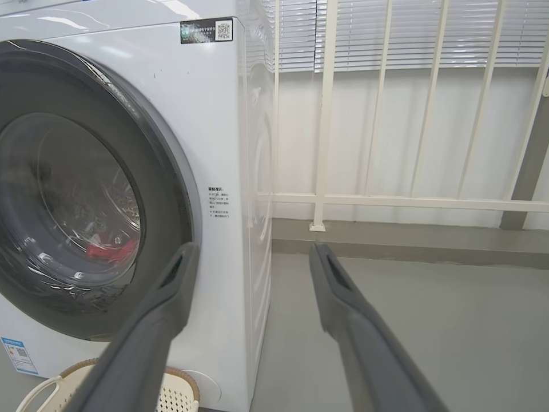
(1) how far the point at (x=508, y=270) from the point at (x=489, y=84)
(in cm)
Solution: 70.1 centimetres
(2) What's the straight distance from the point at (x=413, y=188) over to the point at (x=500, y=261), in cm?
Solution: 41.1 centimetres
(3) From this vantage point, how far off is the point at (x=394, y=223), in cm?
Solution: 131.0 centimetres
